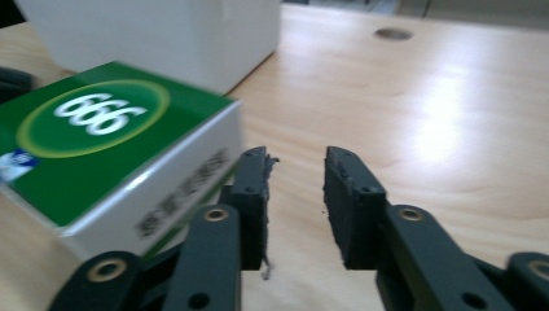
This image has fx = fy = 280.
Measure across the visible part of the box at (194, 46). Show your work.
Real size ≈ 23.7 cm
Endpoints: (47, 46), (275, 46)
Apparent size = 275 − 47 = 228 px
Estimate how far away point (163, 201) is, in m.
0.10
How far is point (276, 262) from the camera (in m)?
0.14
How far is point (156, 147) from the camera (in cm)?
9.6
